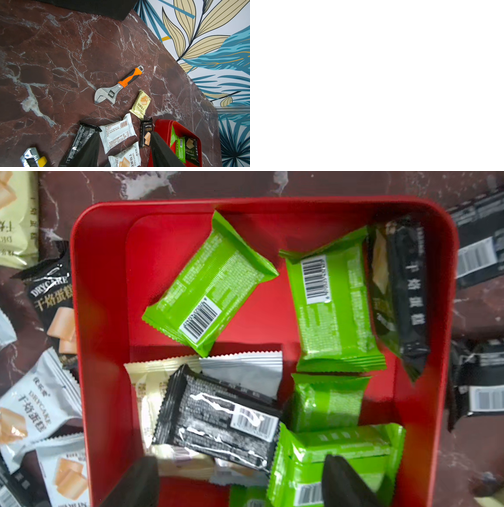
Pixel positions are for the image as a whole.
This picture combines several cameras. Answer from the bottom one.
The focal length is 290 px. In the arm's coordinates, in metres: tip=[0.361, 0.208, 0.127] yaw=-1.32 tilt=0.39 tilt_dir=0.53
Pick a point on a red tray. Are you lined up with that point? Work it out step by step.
Red tray: at (81, 317)
Where the gripper would land: (257, 368)
Gap right in the image ≈ -0.093 m
Gap up in the image ≈ 0.037 m
Image right, in the arm's axes = (cos(yaw), sin(yaw)) = (cos(-1.32), sin(-1.32)) = (0.248, -0.969)
Image up, in the arm's axes = (-sin(yaw), cos(yaw)) = (0.969, 0.248)
Move = gap right × image right + gap up × image up = -0.093 × (0.248, -0.969) + 0.037 × (0.969, 0.248) = (0.013, 0.099) m
Goal = tip + move = (0.361, 0.208) + (0.013, 0.099) = (0.374, 0.307) m
Length of the move = √(0.013² + 0.099²) = 0.100 m
Lined up (within 0.02 m)? 0.100 ≥ 0.02, so no
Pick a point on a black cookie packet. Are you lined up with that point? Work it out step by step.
Black cookie packet: at (218, 417)
Where the gripper would land: (257, 368)
Gap right in the image ≈ -0.023 m
Gap up in the image ≈ -0.024 m
Image right, in the arm's axes = (cos(yaw), sin(yaw)) = (cos(-1.32), sin(-1.32)) = (0.248, -0.969)
Image up, in the arm's axes = (-sin(yaw), cos(yaw)) = (0.969, 0.248)
Move = gap right × image right + gap up × image up = -0.023 × (0.248, -0.969) + (-0.024) × (0.969, 0.248) = (-0.029, 0.016) m
Goal = tip + move = (0.361, 0.208) + (-0.029, 0.016) = (0.332, 0.224) m
Length of the move = √((-0.029)² + 0.016²) = 0.033 m
Lined up (within 0.02 m)? 0.033 ≥ 0.02, so no
